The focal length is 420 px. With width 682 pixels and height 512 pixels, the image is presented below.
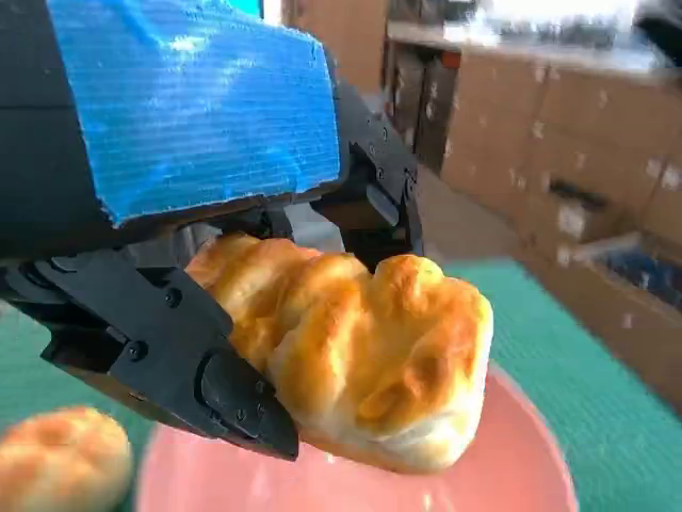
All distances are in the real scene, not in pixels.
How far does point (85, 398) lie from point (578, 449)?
1.260 feet

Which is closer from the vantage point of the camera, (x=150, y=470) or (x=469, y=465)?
(x=150, y=470)

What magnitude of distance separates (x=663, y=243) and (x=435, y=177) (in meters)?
1.44

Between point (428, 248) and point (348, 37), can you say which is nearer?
point (428, 248)

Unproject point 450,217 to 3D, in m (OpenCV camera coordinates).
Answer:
(0.595, -0.224, 2.251)

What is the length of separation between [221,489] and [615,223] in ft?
6.14

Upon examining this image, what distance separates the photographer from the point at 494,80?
2.22 metres

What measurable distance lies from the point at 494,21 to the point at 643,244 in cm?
156.8

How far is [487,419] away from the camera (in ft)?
0.85

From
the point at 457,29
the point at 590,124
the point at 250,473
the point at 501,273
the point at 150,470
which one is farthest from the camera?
the point at 457,29

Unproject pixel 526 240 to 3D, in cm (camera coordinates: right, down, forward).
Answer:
(83.4, -8.1, 185.5)

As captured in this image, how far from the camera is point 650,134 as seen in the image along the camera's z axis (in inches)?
61.70

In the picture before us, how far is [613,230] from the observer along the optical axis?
1.68m

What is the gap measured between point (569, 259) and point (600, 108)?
713 mm

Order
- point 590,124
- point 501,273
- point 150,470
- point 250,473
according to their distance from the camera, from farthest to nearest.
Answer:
point 590,124
point 501,273
point 250,473
point 150,470

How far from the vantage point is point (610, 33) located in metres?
1.86

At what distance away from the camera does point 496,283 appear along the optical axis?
51.2 cm

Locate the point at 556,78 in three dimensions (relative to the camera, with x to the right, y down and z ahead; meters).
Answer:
(0.996, -0.826, 1.899)

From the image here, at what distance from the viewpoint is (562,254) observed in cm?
155.1

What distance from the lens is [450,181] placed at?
263.4 centimetres

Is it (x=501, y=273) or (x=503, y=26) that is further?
(x=503, y=26)

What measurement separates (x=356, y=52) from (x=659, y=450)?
2.92 m

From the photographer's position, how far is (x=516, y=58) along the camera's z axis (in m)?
2.08
